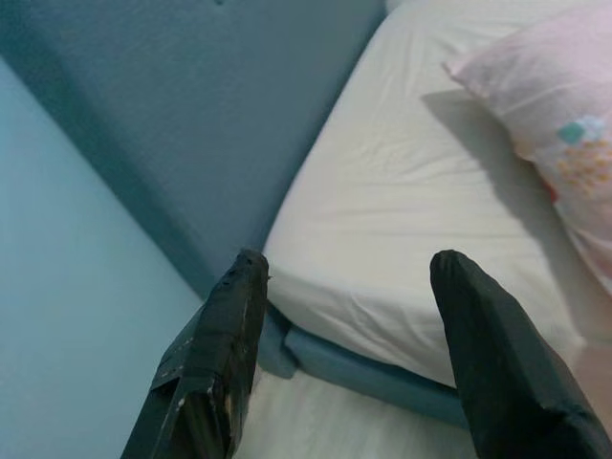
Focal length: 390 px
1. How far away from the viewer does the spot at pixel (347, 115) sit? Answer in cm.
About 75.7 cm.
2. Quick one: the spot at pixel (312, 284) or the spot at pixel (89, 76), which is farther out from the camera?
The spot at pixel (312, 284).
3. How far does the camera sit from the spot at pixel (598, 130)? Answer in cm.
About 38.7 cm.
4. What's the camera depth reading for the spot at pixel (570, 324)? Answer in cm.
About 40.3 cm.
5. Tell me how far into the scene the spot at pixel (539, 27) sits, measured from the camera. Answer in cm.
About 52.0 cm.
6. does the spot at pixel (262, 23) sit further than 80 cm away from the lens
No.
